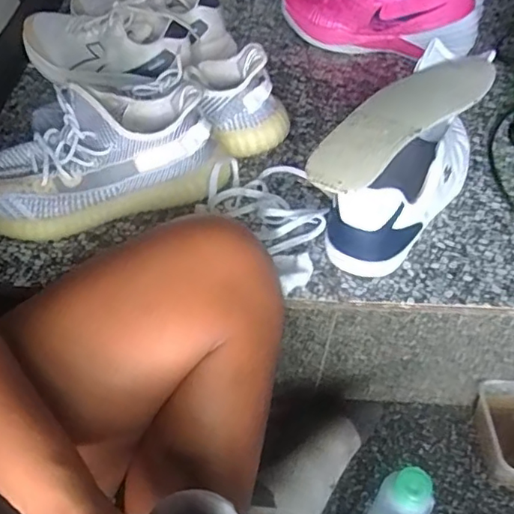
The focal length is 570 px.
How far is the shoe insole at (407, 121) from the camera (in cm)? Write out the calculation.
Endpoints: (315, 187), (491, 53)
Physical size ≈ 22.3 cm
Apparent size = √((491 − 315)² + (187 − 53)²) = 221 px
Distance = focal length × physical size / apparent size = 570 × 22.3 / 221 = 57.5 cm
